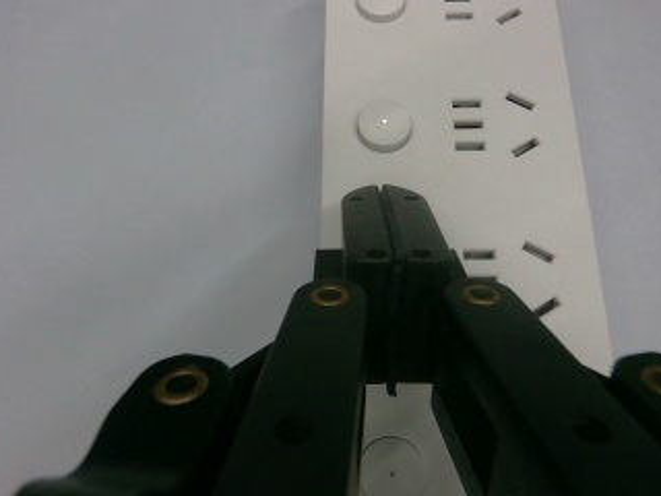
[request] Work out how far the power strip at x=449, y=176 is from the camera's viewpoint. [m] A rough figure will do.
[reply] 0.12 metres
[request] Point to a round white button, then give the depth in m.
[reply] x=385, y=125, 0.12 metres
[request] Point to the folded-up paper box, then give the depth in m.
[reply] I can't spot any folded-up paper box.
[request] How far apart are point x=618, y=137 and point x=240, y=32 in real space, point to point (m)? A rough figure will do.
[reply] 0.14 metres
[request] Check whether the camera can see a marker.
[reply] no
